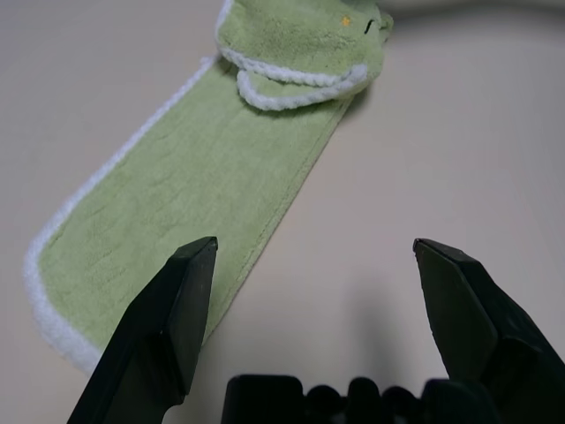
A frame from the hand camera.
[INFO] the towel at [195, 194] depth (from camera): 21 centimeters
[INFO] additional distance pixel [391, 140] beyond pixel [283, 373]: 8 centimeters
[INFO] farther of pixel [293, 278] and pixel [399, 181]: pixel [399, 181]
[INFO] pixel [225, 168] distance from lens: 22 centimeters
